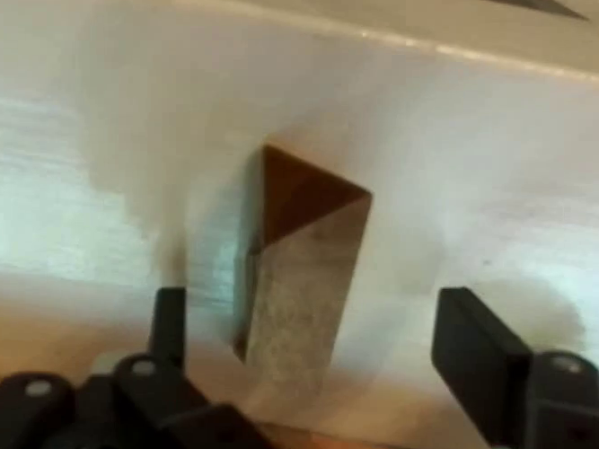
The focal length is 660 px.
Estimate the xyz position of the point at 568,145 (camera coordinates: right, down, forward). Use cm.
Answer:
(5.9, -1.7, 15.9)

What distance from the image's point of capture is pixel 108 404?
0.115 metres

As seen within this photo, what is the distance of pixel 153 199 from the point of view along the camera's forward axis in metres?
0.150

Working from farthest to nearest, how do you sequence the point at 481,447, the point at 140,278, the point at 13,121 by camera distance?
the point at 481,447, the point at 140,278, the point at 13,121

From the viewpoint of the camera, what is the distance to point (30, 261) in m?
0.155

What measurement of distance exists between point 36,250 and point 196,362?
5.5 cm

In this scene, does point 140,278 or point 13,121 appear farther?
point 140,278

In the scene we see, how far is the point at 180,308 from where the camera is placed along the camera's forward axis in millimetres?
146

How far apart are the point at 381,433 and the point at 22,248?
121 mm

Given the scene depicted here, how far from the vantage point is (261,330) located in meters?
0.155

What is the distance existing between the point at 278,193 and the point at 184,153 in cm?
2.3

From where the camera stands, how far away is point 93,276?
0.160m

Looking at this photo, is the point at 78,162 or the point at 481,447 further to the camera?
the point at 481,447

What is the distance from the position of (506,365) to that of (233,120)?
0.074m

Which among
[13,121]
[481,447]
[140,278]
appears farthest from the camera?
[481,447]

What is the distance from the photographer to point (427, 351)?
190mm

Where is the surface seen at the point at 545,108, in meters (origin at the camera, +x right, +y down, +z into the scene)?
(0.052, -0.025, 0.153)

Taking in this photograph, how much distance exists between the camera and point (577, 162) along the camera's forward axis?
0.532 ft

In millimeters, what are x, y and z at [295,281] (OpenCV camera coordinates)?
(-1, 13, 147)

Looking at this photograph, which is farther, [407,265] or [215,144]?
[407,265]

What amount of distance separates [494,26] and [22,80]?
0.107m

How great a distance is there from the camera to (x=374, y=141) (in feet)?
0.496

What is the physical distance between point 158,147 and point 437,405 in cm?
11.7
